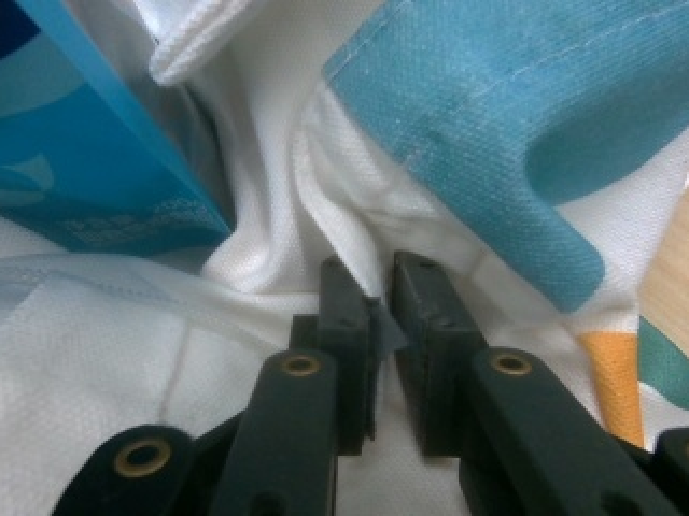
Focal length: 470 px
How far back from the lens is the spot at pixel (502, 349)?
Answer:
7.4 centimetres
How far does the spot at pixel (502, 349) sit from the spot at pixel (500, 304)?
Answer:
2.9 centimetres
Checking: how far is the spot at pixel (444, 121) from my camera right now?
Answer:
9.3 centimetres
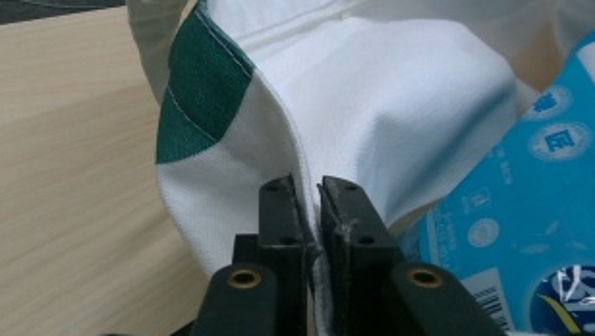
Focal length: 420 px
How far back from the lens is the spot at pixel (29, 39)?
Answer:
38.3 centimetres
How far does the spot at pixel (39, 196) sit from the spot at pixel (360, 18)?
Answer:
24.6 centimetres
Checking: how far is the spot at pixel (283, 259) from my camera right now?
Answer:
7.7 centimetres
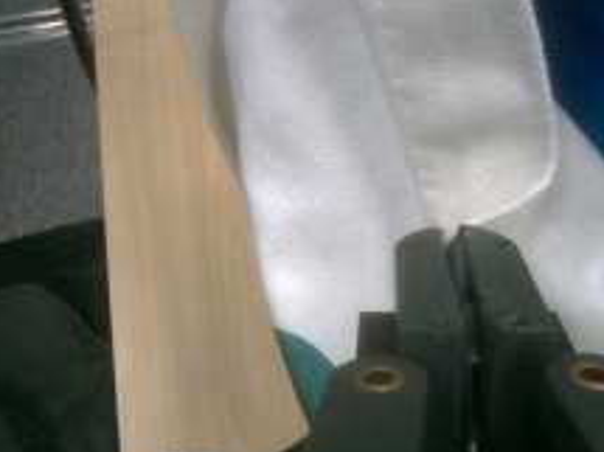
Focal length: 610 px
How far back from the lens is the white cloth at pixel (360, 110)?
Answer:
15.4 centimetres
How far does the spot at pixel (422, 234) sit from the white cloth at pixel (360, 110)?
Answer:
5.2 centimetres
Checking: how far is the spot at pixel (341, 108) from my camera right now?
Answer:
15.6 centimetres
